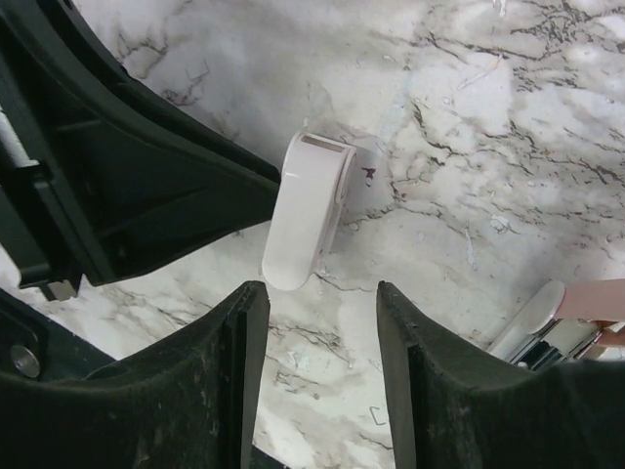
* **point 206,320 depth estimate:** 10.7 centimetres.
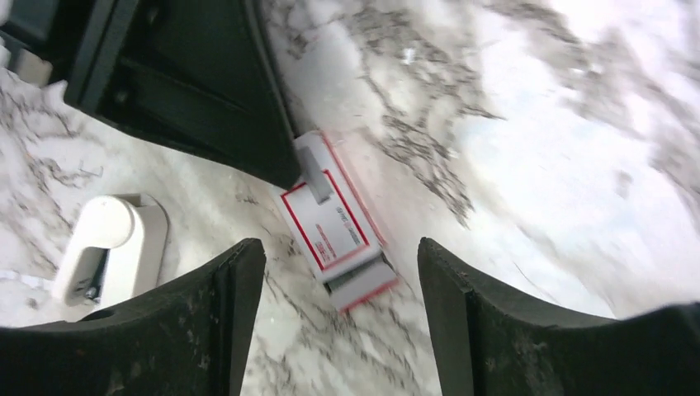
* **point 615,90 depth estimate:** 17.9 centimetres.
